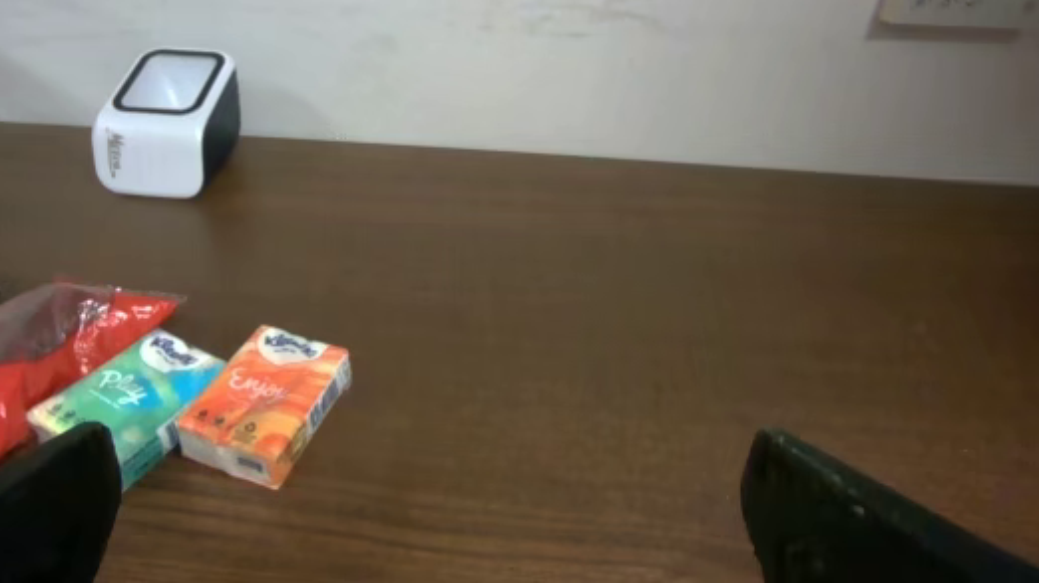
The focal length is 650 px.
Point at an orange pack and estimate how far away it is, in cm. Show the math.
Position in the image: (249, 422)
Edges: (220, 467), (306, 340)
Span in pixels = √((306 - 220)² + (467 - 340)²) = 153 px
True span ≈ 7.1 cm
Depth = focal length · true span / span in pixels = 650 · 7.1 / 153 = 30.2 cm
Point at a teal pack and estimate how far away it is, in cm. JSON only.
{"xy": [136, 394], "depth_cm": 29.1}
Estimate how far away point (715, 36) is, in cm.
56.9
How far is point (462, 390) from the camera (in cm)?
34.4
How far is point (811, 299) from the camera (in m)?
0.430
